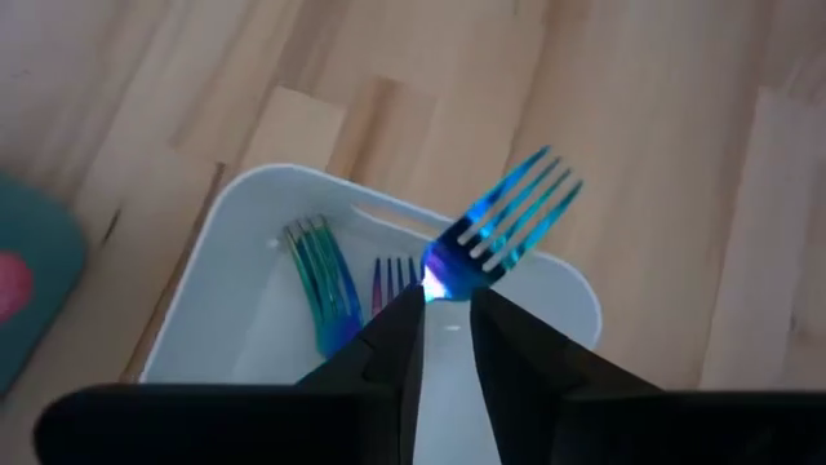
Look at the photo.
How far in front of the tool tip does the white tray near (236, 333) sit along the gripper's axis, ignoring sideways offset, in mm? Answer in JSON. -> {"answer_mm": 75}
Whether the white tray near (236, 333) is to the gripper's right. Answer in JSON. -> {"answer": false}
